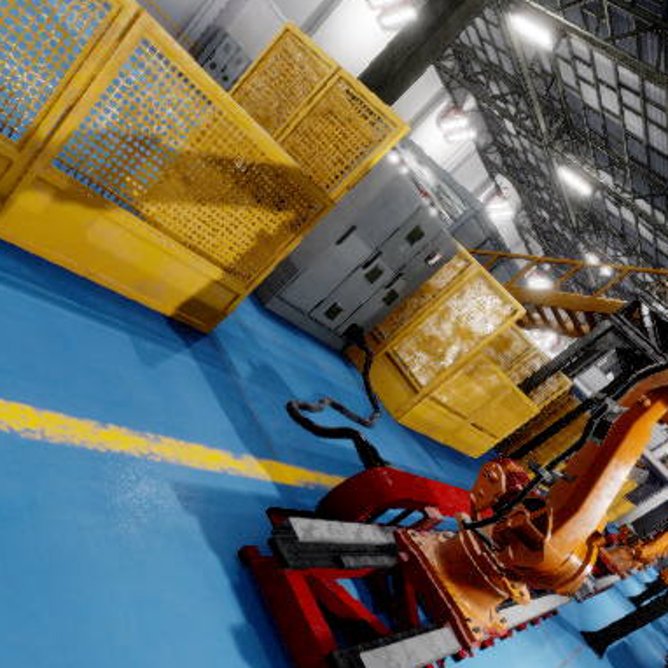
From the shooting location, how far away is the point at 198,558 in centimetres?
254

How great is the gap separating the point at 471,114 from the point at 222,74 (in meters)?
14.7

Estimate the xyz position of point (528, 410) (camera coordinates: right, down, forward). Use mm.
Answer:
(3541, 1475, 10742)

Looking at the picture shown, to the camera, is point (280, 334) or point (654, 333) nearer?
point (280, 334)

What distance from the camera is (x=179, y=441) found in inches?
124

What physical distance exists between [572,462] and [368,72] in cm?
608

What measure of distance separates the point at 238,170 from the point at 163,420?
177 cm

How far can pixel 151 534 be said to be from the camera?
2400 mm

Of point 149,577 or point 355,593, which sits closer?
point 149,577

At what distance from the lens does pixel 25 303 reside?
2.94 meters

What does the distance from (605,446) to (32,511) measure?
2.95m

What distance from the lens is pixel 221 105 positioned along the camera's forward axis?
11.4 ft

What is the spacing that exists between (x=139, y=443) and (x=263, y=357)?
267 centimetres

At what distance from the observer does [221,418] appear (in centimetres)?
379

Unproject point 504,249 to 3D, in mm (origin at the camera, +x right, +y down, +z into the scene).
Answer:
(6477, -3142, 23231)

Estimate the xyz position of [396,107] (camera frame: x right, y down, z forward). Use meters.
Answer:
(2.71, -10.53, 28.37)

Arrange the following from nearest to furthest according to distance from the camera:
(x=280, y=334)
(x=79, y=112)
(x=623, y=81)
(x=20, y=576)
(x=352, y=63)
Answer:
(x=20, y=576) → (x=79, y=112) → (x=280, y=334) → (x=623, y=81) → (x=352, y=63)

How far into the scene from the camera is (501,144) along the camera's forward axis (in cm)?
3346

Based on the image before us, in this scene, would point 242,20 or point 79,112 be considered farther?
point 242,20

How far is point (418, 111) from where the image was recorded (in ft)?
96.1

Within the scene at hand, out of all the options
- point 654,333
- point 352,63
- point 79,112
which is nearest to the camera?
point 79,112

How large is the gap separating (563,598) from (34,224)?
6.51 meters

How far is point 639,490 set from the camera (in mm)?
44541
